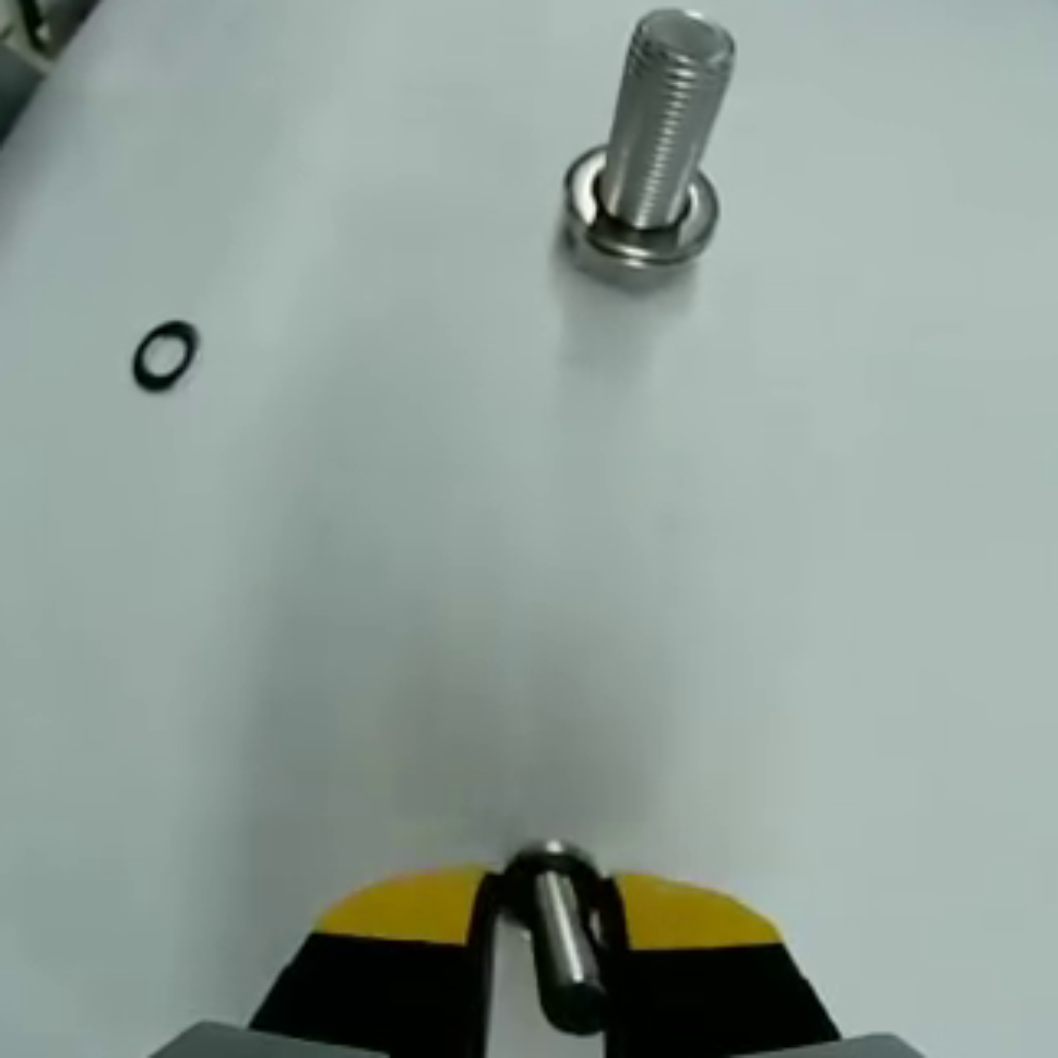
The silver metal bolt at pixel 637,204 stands 6.7 cm high.
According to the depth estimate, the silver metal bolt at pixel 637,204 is 13.2 cm from the camera.
